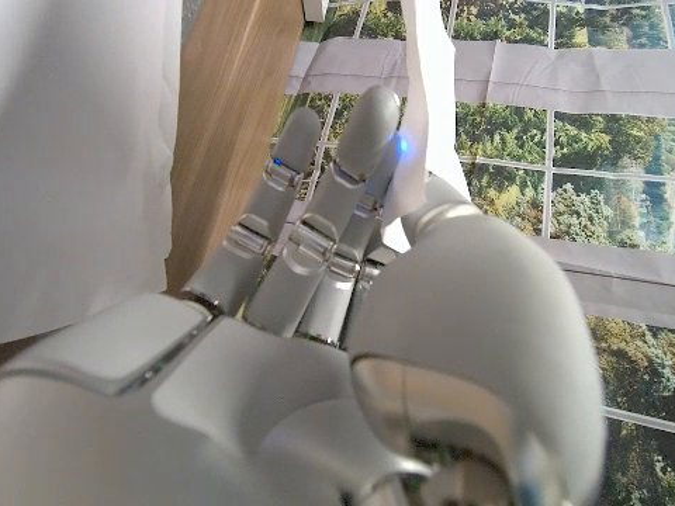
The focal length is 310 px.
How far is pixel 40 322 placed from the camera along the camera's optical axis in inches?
8.11

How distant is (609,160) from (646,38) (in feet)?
0.88

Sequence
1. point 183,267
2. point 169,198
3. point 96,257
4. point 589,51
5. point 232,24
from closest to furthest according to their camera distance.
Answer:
1. point 96,257
2. point 169,198
3. point 183,267
4. point 232,24
5. point 589,51

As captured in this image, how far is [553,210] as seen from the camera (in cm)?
47.5

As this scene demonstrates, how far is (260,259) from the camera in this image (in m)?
0.12

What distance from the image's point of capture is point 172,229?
376 mm

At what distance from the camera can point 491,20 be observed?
0.64m

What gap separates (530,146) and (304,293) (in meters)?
0.56

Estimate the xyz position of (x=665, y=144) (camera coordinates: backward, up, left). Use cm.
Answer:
(-47.0, 16.0, -52.4)

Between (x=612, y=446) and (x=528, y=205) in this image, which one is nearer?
(x=612, y=446)

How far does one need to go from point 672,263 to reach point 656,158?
16.5 centimetres

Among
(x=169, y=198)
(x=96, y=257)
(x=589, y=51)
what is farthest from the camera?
(x=589, y=51)

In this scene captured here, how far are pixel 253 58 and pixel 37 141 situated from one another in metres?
0.39

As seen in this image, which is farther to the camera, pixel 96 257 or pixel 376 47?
pixel 376 47

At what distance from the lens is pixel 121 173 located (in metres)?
0.28

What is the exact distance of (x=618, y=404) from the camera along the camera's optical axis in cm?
38.2

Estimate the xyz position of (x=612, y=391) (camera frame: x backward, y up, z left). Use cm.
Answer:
(-38.8, -17.1, -36.7)

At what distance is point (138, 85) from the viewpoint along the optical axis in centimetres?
29.5

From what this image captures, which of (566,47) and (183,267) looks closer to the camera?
(183,267)

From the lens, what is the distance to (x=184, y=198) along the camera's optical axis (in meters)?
0.40

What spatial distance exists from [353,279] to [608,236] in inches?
20.26

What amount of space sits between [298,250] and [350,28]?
2.521ft

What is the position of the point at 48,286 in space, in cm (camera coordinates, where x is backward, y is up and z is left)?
(-21.2, -2.0, 18.3)
